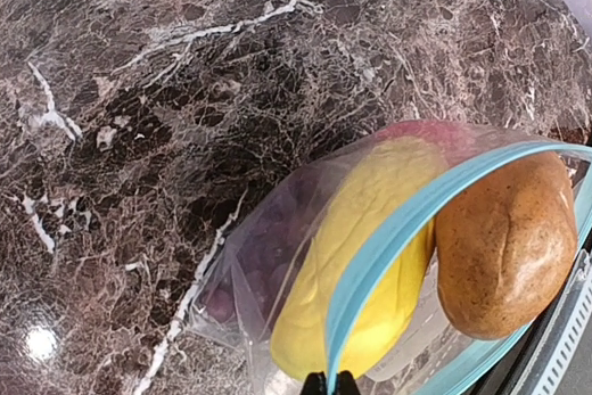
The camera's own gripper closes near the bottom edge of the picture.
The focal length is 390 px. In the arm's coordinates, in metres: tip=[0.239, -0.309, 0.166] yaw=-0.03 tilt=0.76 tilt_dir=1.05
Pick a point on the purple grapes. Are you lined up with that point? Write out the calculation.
Purple grapes: at (252, 276)
Spot straight below the gripper: (283, 357)
Error right in the picture ~ 0.013 m (measured parallel to the ground, though from here the point appears left of the landing spot)
Error up in the picture ~ 0.029 m
Picture right, in the arm's axes = (cos(yaw), sin(yaw)) = (cos(-0.03), sin(-0.03)) = (1.000, -0.030)
Picture up, in the arm's axes = (-sin(yaw), cos(yaw)) = (0.030, 1.000)
Move = error right * picture right + error up * picture up = 0.013 * (1.000, -0.030) + 0.029 * (0.030, 1.000) = (0.014, 0.029) m
New position = tip + move = (0.239, -0.309) + (0.014, 0.029) = (0.253, -0.280) m
Distance to move = sqrt(0.014**2 + 0.029**2) = 0.032 m
Lined up (within 0.02 m)? 0.032 >= 0.02, so no
